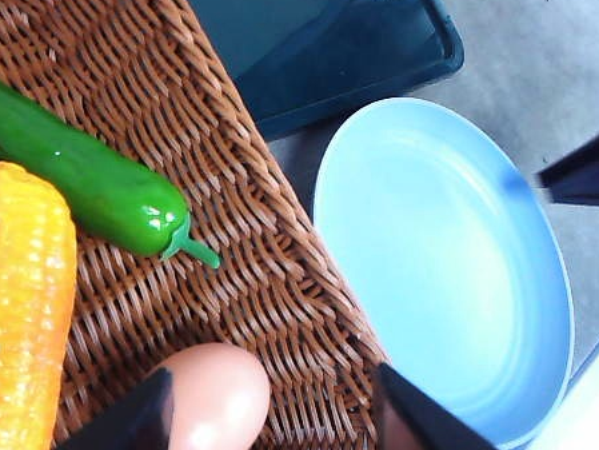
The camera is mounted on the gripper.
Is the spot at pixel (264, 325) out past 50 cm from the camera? no
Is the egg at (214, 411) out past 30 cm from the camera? no
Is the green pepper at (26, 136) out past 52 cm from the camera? no
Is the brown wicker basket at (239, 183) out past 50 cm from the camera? no
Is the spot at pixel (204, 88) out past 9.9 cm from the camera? yes
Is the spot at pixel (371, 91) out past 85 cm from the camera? no
